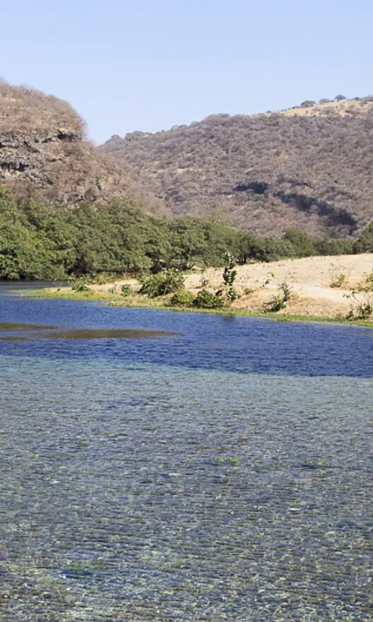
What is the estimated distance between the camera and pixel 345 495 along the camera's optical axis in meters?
11.7

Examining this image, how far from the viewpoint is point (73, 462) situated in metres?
13.2

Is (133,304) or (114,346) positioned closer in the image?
(114,346)

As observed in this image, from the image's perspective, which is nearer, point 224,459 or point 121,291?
point 224,459

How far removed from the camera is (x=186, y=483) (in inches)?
480

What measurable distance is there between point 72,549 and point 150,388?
1086 centimetres

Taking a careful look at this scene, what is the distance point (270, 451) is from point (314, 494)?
2.49 meters

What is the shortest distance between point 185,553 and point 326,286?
143 ft

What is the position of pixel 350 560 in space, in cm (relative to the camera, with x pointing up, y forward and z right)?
(-287, 930, 189)

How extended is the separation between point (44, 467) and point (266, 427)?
16.7ft

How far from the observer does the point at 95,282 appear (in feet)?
224

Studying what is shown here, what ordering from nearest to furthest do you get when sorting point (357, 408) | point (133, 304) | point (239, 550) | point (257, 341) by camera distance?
point (239, 550) < point (357, 408) < point (257, 341) < point (133, 304)

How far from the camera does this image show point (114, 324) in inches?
1514

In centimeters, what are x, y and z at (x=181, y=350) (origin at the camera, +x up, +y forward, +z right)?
(-139, 2830, -19)

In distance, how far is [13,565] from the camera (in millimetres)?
8835

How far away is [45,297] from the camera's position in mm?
55571

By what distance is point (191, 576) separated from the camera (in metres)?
8.77

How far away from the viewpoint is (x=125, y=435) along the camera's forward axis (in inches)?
597

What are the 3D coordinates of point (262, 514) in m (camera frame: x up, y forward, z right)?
(-2.74, 10.87, 1.02)

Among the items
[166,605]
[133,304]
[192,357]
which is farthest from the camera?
[133,304]

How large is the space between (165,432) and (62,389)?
5.09 metres

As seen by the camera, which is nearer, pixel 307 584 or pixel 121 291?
pixel 307 584

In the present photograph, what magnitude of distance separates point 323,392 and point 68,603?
13.0 m
